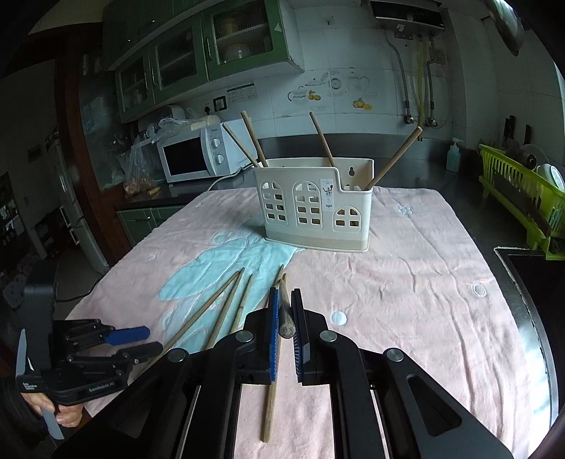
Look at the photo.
> What's the straight distance from the point at (202, 374) over to the point at (231, 115), in metres? Reply in plain English.
About 1.312m apart.
> What's the straight distance from the point at (423, 212) over to the point at (223, 149), in metres? Reply in plain English.
About 0.786m apart.
> What's the straight distance from the point at (286, 388) over to the point at (269, 72), in metres? Reply in plain English.
About 1.126m apart.
